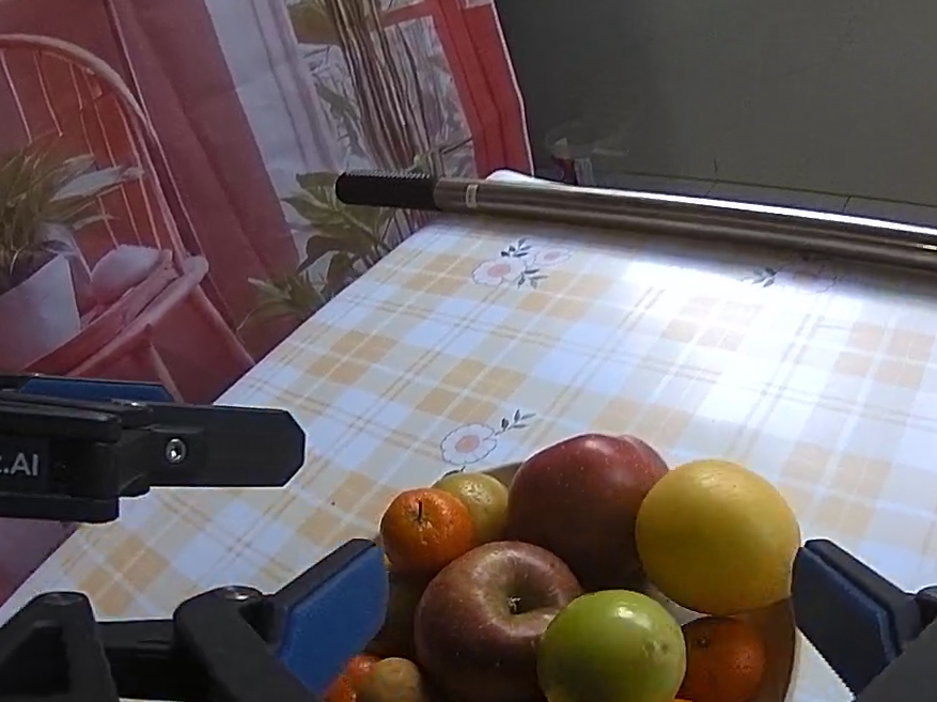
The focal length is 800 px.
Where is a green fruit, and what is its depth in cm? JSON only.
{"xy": [610, 659], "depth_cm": 22.0}
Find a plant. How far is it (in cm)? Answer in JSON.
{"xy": [11, 211], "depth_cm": 63.6}
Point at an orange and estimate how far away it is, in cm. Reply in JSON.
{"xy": [723, 650], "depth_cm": 26.1}
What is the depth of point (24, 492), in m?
0.116
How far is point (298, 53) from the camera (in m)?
0.838
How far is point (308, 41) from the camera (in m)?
0.840
